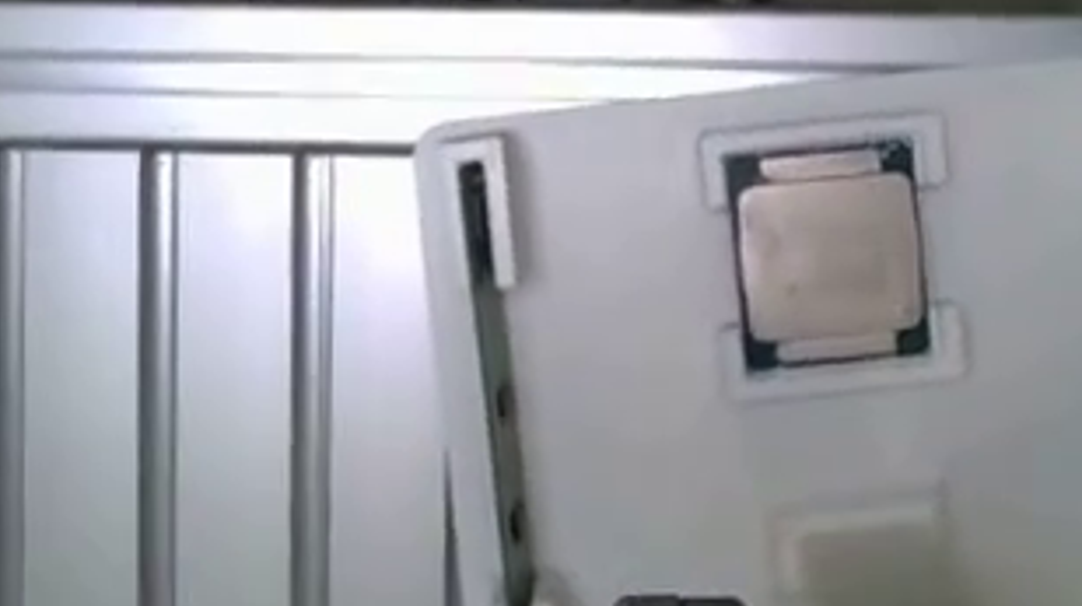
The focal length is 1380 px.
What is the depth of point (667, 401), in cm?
34.2
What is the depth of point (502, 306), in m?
0.341
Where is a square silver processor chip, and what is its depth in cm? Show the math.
Position in the image: (821, 215)
Opposite edges: (819, 150), (838, 360)
Size in pixels = sqrt((838 - 819)^2 + (360 - 150)^2) = 211 px
Physical size: about 5.0 cm
Distance from the camera = focal length * physical size / size in pixels = 1380 * 5.0 / 211 = 32.7 cm
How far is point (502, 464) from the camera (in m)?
0.327
